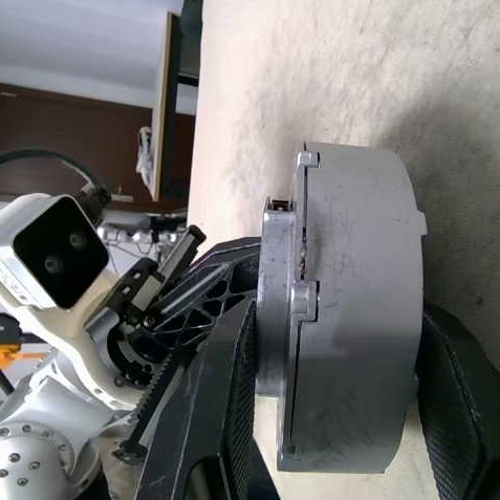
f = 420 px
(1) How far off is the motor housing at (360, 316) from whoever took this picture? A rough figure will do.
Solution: ~8 centimetres
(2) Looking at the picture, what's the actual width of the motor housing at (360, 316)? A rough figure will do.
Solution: ~3 centimetres
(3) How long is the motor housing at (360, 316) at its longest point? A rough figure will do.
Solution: ~7 centimetres
